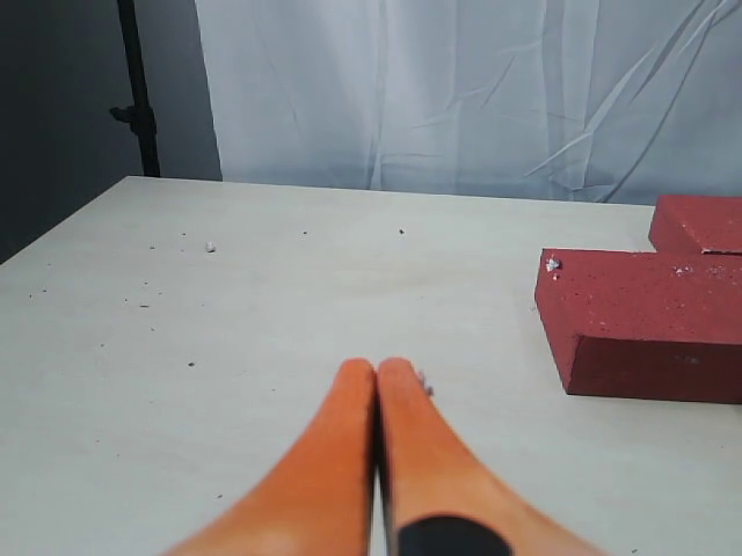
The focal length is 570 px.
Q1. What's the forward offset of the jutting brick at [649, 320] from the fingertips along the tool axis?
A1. Something like 9.7 inches.

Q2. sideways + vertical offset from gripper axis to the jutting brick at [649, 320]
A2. The gripper should go 7.3 inches right and 4.2 inches down.

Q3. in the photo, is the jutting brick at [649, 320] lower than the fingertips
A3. No.

